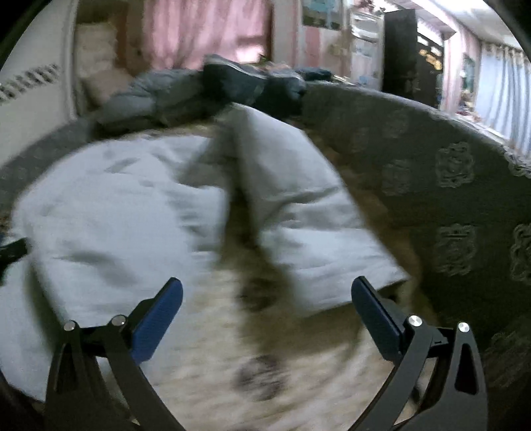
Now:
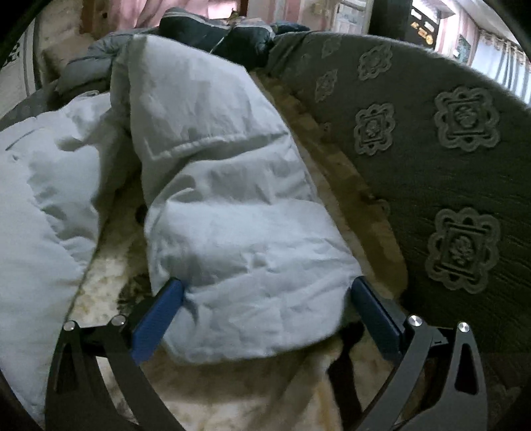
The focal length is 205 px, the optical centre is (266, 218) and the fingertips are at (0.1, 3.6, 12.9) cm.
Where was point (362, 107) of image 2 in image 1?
[386, 160]
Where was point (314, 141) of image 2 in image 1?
[354, 187]
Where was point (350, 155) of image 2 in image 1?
[380, 197]
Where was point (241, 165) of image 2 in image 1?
[322, 207]
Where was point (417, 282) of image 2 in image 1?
[428, 275]
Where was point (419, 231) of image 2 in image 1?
[427, 244]
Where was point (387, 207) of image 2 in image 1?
[406, 231]
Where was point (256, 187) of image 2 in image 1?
[331, 220]
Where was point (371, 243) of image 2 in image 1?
[398, 255]
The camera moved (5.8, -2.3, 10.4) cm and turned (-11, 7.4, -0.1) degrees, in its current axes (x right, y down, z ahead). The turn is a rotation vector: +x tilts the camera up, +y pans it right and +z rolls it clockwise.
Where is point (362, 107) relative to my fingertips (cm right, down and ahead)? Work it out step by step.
In image 1: (386, 160)
Lens distortion: too large to triangulate
Depth ~ 21.9 cm
Right of the camera ~ 12.6 cm
Down from the camera ~ -14.6 cm
Offset = (right, down, depth) - fingertips = (12.6, -14.6, 21.9) - (0.1, 3.6, 12.9) = (12.5, -18.2, 9.0) cm
Would the fingertips close on that exact spot? no
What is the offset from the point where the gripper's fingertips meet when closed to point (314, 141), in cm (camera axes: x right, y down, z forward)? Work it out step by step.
In image 1: (354, 187)
Lens distortion: too large to triangulate
Depth ~ 29.4 cm
Right of the camera ~ 7.4 cm
Down from the camera ~ -11.8 cm
Offset = (right, down, depth) - fingertips = (7.4, -11.8, 29.4) - (0.1, 3.6, 12.9) = (7.3, -15.4, 16.5) cm
Would the fingertips close on that exact spot? no
